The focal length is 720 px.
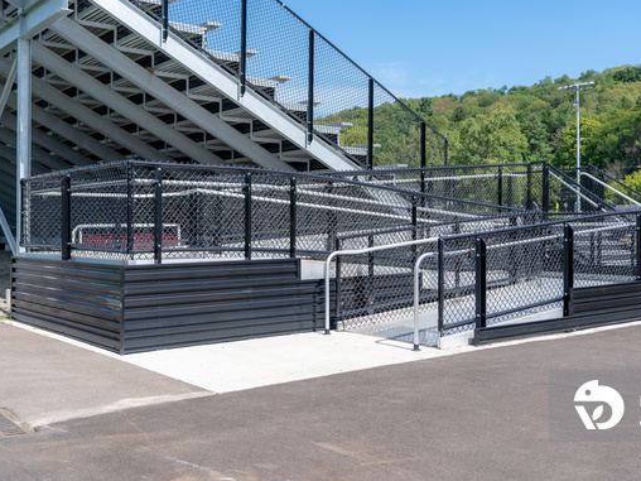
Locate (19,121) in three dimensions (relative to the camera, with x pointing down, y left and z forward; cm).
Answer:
(-191, 482, 1167)

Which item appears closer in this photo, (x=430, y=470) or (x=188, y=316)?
(x=430, y=470)

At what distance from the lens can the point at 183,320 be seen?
26.7 feet

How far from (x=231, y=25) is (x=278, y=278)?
18.7 ft

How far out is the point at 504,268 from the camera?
911cm

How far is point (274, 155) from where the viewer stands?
14696mm

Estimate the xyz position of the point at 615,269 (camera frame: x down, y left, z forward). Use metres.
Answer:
(0.43, -4.37, 10.50)

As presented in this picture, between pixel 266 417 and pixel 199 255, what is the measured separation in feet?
12.6

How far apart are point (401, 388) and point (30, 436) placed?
2898 mm

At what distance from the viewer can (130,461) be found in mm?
4356

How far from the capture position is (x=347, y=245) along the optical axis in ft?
34.7

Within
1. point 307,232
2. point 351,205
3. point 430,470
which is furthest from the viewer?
point 351,205

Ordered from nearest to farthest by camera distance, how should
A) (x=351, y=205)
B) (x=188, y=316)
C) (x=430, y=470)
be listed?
(x=430, y=470)
(x=188, y=316)
(x=351, y=205)

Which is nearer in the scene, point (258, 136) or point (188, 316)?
point (188, 316)

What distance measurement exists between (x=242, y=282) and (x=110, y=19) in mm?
5987

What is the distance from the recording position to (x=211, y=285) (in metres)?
8.33

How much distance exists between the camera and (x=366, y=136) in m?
14.7

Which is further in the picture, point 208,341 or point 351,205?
point 351,205

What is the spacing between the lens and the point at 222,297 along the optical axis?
843 cm

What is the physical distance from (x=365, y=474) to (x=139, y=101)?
12.1 metres

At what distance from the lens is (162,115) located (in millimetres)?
15442

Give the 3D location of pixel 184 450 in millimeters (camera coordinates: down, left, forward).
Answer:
(1309, 846, 4564)

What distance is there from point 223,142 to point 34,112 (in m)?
4.89
